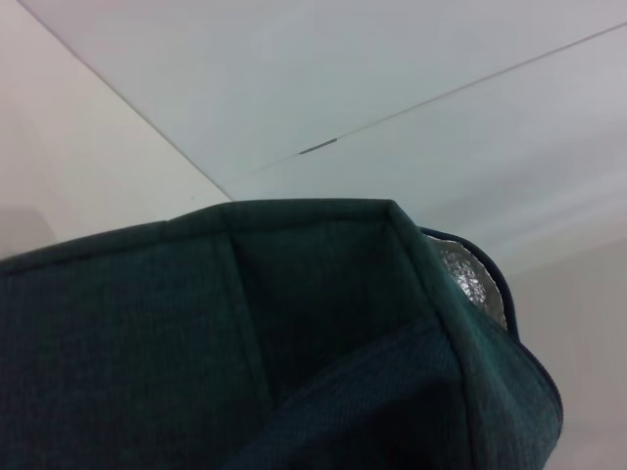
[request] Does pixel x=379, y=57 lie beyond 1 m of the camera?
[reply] nope
